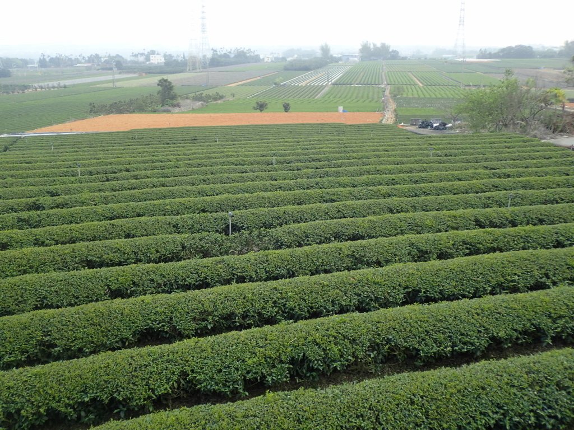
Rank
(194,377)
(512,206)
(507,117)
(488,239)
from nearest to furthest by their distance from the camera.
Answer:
1. (194,377)
2. (488,239)
3. (512,206)
4. (507,117)

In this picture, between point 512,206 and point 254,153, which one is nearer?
point 512,206

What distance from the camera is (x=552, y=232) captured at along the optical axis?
14.3m

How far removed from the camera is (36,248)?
1362 centimetres

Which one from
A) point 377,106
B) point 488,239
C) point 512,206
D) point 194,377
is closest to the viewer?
point 194,377

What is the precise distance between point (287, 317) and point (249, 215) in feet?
21.3

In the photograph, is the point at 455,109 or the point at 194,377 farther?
the point at 455,109

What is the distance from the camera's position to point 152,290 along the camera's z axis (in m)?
11.8

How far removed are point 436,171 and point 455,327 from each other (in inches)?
623

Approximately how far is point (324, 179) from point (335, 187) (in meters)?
0.81

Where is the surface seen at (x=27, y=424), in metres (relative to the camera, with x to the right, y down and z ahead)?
(-4.85, 3.92, 7.77)

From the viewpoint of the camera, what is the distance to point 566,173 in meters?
22.5

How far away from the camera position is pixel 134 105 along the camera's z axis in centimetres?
6775

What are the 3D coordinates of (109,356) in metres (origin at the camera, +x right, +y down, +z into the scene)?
(-3.72, 2.97, 8.70)

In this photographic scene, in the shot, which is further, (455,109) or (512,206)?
(455,109)

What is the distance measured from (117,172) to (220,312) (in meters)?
17.7

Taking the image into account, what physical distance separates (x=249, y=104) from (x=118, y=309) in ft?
222

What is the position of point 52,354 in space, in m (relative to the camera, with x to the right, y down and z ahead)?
(-5.35, 3.20, 9.52)

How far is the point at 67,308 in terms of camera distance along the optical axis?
10.4 meters

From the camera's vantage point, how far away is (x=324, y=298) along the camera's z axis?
35.7 ft

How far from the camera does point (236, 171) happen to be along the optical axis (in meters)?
24.1

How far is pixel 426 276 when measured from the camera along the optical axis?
11617mm

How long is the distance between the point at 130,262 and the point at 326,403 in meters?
8.57
